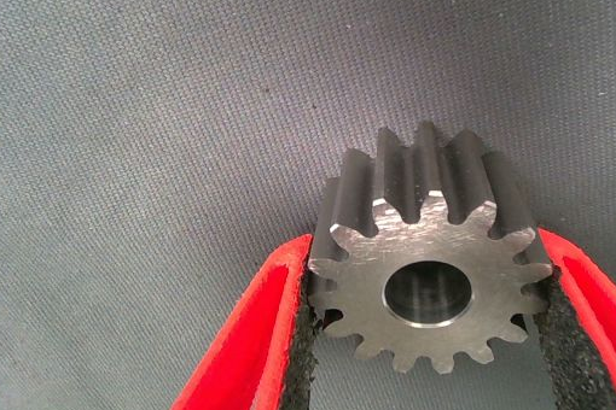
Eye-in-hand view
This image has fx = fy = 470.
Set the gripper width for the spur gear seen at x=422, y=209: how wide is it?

39mm.

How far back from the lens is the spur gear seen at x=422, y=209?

70mm.

